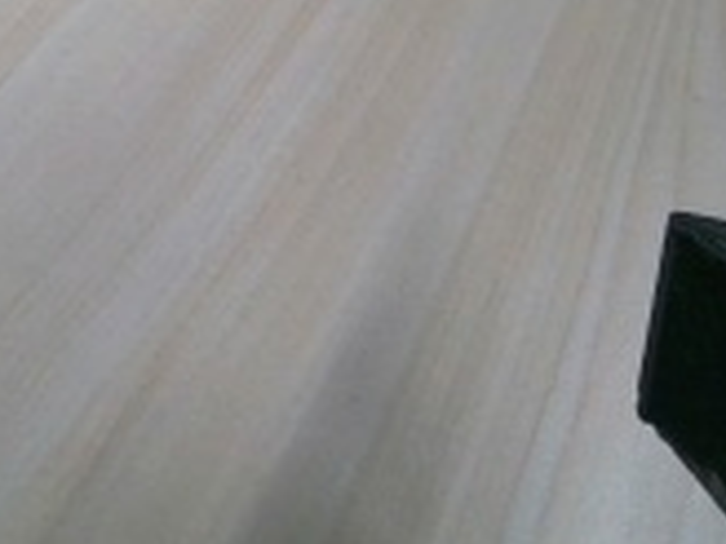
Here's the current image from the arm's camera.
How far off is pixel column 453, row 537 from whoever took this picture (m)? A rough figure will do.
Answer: ~0.14 m
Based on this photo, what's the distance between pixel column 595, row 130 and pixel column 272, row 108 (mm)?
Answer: ~61 mm
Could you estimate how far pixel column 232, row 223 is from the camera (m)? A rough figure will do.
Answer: ~0.16 m
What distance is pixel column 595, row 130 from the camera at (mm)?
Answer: ~186 mm
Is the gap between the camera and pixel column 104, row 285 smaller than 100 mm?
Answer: Nope
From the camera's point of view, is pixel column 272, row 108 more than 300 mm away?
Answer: Nope
